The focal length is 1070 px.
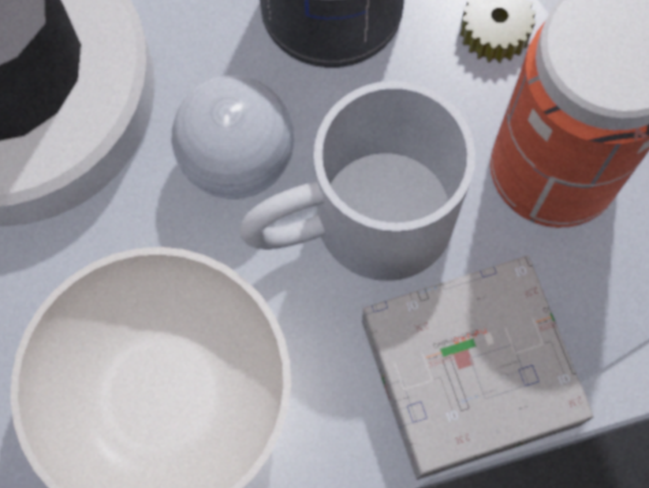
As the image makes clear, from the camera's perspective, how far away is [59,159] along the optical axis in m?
0.482

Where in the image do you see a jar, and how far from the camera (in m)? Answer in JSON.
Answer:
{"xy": [592, 100], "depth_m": 0.389}

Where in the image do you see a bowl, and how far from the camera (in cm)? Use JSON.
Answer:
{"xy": [150, 387], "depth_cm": 48.1}

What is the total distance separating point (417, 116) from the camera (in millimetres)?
468

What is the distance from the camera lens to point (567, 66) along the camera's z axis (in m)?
0.393

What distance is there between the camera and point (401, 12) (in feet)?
1.704

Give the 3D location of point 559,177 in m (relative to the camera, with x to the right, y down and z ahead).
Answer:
(0.097, -0.028, 0.444)

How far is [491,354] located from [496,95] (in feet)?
0.457

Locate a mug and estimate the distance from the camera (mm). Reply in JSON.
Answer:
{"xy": [380, 178], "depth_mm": 511}

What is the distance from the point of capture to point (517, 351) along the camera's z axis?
0.460 metres

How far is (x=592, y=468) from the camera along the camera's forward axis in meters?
1.137

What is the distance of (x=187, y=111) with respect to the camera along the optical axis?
472mm

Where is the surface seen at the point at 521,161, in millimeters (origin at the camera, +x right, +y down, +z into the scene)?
(84, -35, 458)

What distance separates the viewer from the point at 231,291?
18.60 inches

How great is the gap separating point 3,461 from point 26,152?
0.140 m
